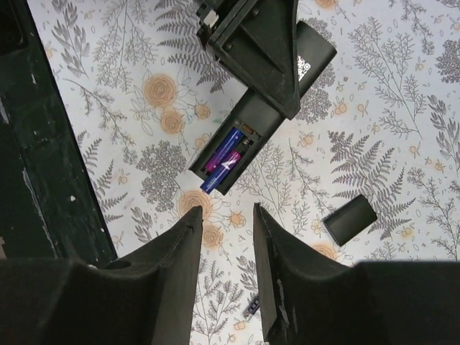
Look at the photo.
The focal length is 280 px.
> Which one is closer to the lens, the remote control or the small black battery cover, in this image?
It looks like the remote control is nearer.
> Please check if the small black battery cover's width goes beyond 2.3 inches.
no
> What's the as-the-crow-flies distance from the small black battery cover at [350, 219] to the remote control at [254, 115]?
It's about 8.1 inches.
